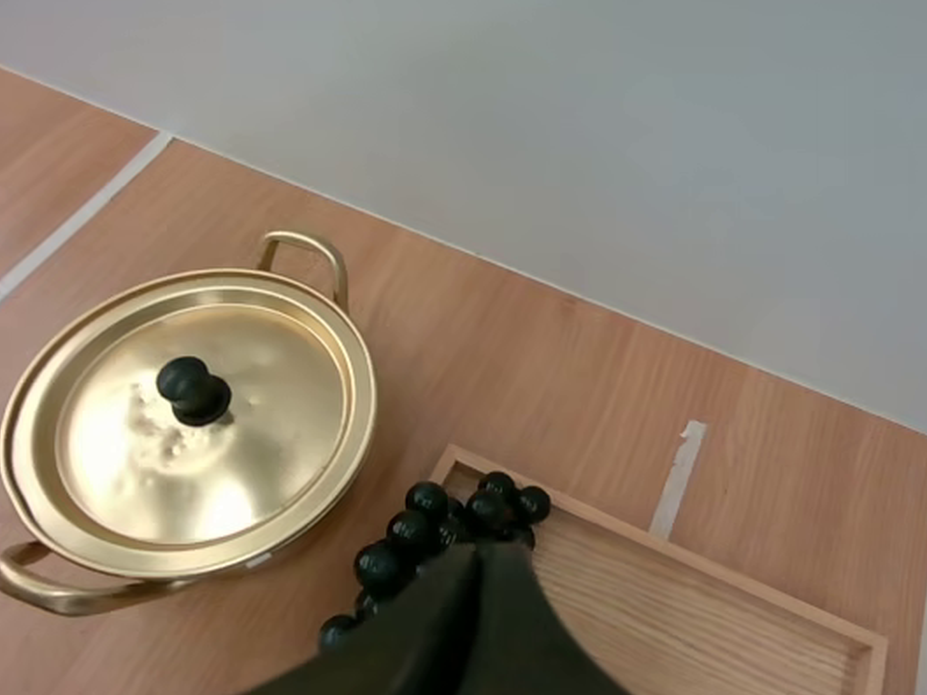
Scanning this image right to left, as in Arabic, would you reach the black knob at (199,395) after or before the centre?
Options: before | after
after
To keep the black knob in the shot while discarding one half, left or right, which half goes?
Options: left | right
right
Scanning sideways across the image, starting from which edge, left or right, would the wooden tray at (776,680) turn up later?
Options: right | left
left
